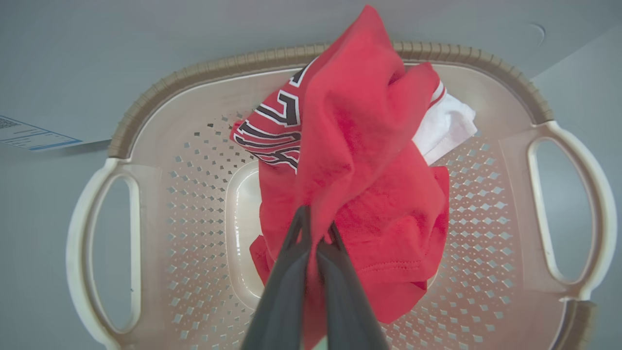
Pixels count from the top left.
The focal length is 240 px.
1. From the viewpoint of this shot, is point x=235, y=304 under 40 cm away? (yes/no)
yes
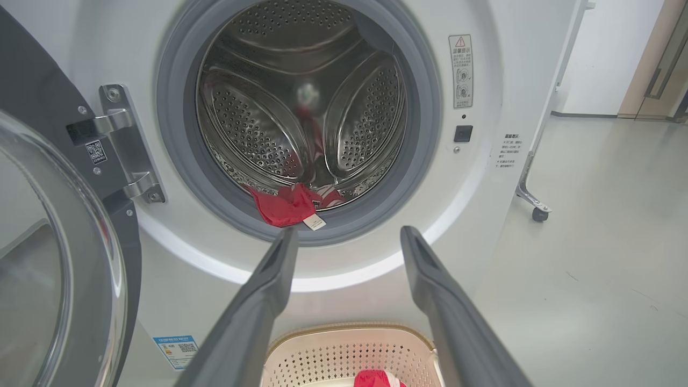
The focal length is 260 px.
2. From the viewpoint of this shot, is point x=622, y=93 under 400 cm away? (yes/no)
yes
